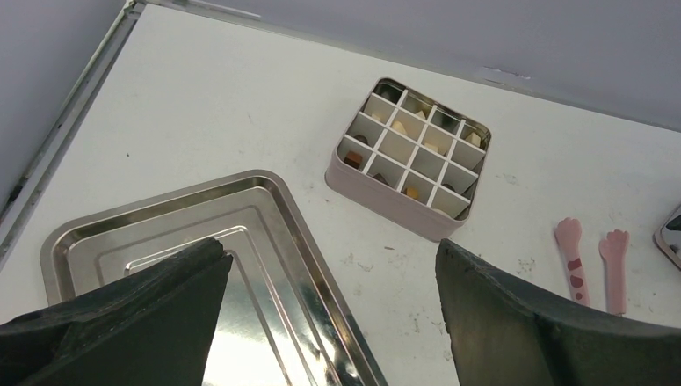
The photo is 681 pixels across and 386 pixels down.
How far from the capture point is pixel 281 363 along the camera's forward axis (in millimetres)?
374

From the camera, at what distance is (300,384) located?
367 millimetres

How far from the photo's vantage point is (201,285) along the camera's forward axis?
0.398ft

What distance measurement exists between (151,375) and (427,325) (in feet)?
1.26

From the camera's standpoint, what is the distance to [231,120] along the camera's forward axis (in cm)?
51.7

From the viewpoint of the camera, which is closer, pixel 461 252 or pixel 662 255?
pixel 461 252

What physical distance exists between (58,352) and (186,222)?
0.39 metres

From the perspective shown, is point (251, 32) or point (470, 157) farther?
point (251, 32)

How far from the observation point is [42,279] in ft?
1.19

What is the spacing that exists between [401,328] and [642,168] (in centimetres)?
56.9

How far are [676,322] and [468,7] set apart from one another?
1.803 feet

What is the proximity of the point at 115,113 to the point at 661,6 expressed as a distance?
81.2 cm

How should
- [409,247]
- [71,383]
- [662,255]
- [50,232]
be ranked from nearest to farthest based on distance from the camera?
[71,383] < [50,232] < [409,247] < [662,255]

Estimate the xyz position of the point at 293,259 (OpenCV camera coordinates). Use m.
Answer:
(-0.053, 0.076, 0.433)

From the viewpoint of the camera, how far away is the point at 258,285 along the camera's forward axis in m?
0.41

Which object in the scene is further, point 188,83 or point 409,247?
point 188,83

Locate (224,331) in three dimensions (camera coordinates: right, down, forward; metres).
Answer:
(-0.116, 0.139, 0.377)

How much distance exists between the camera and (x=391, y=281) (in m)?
0.45

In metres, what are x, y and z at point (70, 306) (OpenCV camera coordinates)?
(-0.059, 0.025, 0.081)

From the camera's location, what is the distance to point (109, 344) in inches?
2.96

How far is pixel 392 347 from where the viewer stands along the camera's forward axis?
16.02 inches

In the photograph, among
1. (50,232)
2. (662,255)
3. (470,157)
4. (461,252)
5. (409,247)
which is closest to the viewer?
(461,252)

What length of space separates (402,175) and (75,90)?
18.27 inches
